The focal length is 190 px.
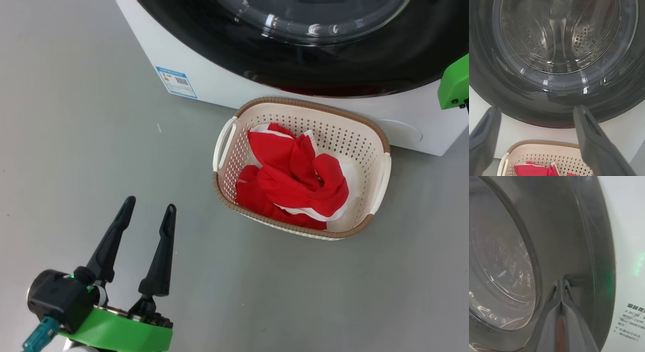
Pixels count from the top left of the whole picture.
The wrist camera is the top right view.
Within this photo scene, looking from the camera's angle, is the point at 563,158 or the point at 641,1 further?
the point at 563,158

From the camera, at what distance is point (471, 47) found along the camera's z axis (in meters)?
0.387

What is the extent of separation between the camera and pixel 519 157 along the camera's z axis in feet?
1.813

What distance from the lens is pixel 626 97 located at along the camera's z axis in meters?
0.450

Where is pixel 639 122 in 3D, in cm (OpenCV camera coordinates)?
(22.4, 9.6, 53.9)

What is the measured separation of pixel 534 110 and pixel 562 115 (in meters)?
0.070

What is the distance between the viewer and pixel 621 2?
39.1 centimetres

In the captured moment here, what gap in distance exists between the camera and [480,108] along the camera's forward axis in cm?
50.2

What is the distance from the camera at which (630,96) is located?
0.447 m

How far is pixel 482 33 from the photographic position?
1.281ft

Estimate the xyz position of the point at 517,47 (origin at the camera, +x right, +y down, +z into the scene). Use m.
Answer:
(-0.097, -0.099, 0.458)

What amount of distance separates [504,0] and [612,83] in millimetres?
300

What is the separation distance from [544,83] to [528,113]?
0.089m

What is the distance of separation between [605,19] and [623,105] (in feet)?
0.651

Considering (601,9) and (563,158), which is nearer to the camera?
(601,9)

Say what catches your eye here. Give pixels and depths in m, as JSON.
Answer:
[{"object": "black washing machine door", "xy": [475, 41], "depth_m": 0.387}, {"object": "basket", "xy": [537, 144], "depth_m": 0.559}]

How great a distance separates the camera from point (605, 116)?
1.547 feet
